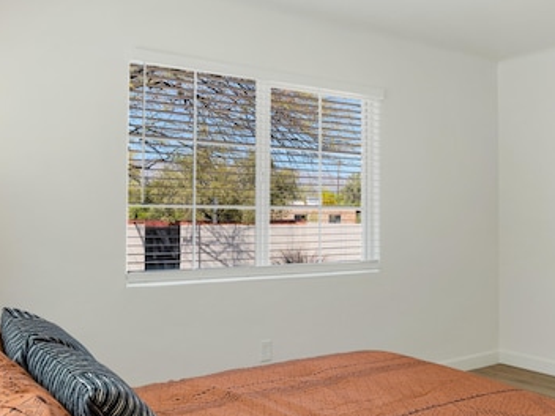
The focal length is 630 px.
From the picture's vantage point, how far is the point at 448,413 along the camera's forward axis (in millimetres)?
1986

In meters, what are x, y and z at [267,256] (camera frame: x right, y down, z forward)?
(-0.06, 0.32, 4.15)

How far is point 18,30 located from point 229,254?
169 centimetres

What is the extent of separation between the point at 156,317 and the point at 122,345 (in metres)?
0.24

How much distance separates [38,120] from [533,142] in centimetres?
371

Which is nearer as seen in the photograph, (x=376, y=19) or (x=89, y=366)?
(x=89, y=366)

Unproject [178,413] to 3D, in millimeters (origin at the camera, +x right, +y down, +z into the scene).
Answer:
(-314, 664, 2058)

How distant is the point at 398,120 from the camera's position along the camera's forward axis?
4679 millimetres

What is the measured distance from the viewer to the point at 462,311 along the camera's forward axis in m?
5.01

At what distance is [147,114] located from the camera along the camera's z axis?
3.77 m

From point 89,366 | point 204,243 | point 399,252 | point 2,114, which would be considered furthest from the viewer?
point 399,252

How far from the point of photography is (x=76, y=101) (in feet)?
11.5

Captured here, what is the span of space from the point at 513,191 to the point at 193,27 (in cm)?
298

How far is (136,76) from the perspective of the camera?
3.73 metres

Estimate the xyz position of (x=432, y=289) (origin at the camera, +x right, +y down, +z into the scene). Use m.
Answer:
(1.22, 0.64, 4.83)

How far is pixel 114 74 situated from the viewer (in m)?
3.61

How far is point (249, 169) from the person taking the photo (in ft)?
13.4

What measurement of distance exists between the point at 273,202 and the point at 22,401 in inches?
123

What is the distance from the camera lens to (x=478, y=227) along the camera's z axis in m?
5.13

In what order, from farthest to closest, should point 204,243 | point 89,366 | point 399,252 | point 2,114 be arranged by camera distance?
point 399,252 > point 204,243 > point 2,114 > point 89,366

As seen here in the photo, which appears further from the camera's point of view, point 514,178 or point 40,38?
point 514,178

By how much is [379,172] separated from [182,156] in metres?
1.50

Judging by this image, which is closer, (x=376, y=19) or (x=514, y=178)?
(x=376, y=19)
